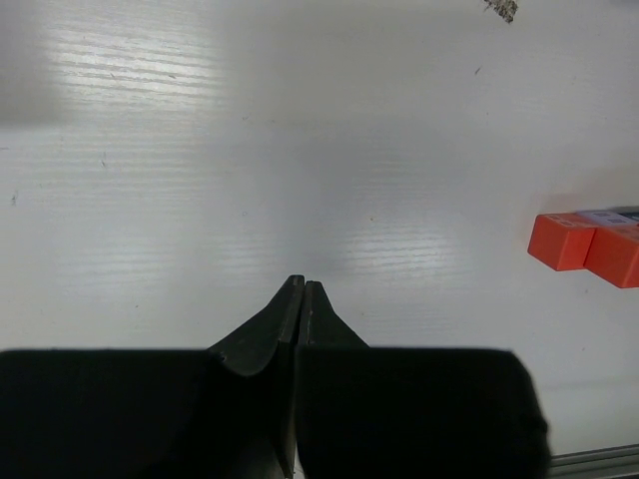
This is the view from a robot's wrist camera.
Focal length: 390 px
Prompt: Which direction, left or right, aligns the end effector with the orange block located at <562, 235>?
Response: right

Prompt: fingertips to the orange block located at <562, 235>, forward component along the tool axis only (mm)? Leave out the unit.
Response: 82

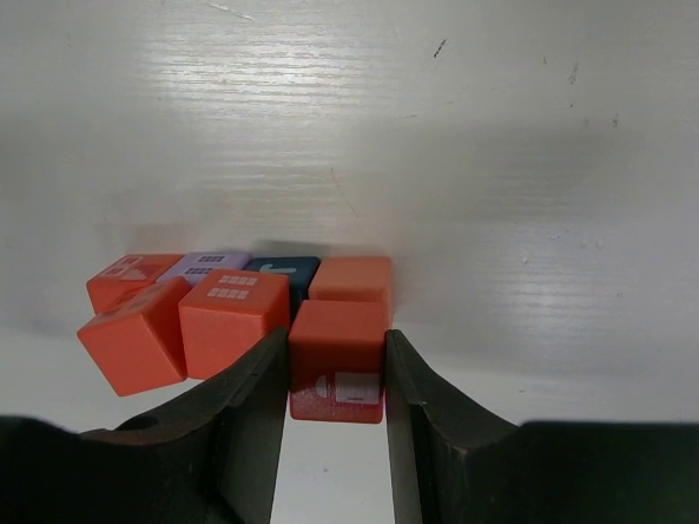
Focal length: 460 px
Prompt: Which direction, left or right, aligns the end effector with the dark blue block located at <301, 270>?
Response: left

Prompt: fingertips to the purple block located at <196, 264>, forward component along the tool axis only (mm)? Leave out the unit.
Response: 46

